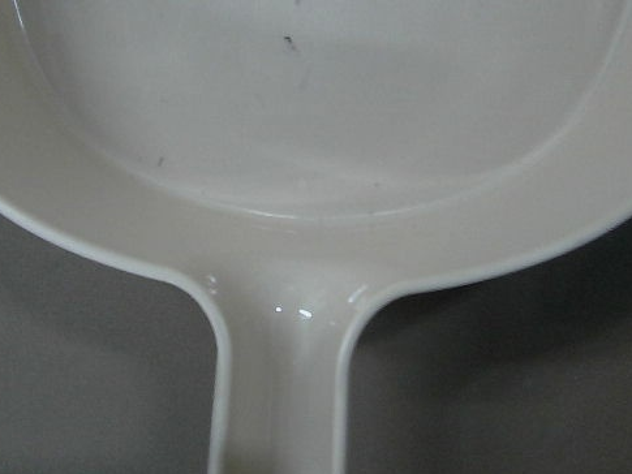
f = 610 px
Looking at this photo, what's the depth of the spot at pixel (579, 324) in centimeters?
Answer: 19.8 cm
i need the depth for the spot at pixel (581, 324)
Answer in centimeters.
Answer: 19.8 cm
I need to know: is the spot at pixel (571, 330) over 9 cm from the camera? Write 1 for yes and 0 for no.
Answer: 1
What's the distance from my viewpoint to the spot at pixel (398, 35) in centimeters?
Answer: 19.0 cm
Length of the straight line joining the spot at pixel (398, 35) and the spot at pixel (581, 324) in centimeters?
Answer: 10.9 cm
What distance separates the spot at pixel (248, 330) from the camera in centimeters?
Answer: 17.6 cm
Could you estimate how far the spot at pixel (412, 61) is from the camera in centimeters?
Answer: 19.1 cm
